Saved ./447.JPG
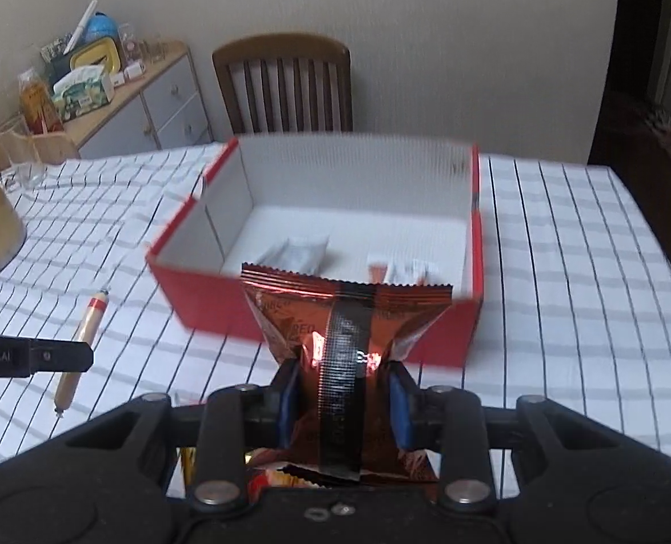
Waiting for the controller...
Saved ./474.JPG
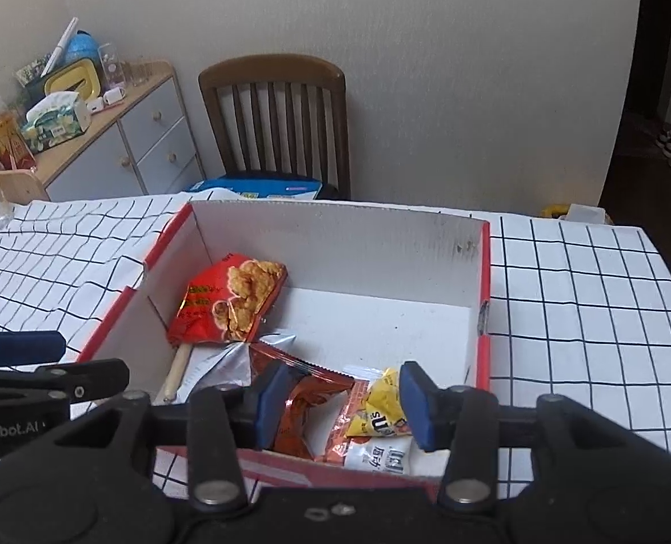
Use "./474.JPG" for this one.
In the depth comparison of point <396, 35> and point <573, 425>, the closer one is point <573, 425>.
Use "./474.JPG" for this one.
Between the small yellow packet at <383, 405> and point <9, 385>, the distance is 22.4 cm.
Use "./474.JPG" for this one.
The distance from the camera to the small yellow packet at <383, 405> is 27.5 cm.
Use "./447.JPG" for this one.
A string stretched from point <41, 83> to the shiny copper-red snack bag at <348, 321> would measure 99.9 cm.
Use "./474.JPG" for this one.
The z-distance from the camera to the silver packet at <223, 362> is 34.1 cm.
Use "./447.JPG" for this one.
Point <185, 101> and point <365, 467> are 131.5 cm apart.
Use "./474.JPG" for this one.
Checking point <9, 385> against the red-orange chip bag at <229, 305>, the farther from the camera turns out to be the red-orange chip bag at <229, 305>.
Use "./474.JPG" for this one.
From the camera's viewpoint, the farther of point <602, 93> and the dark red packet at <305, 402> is point <602, 93>.
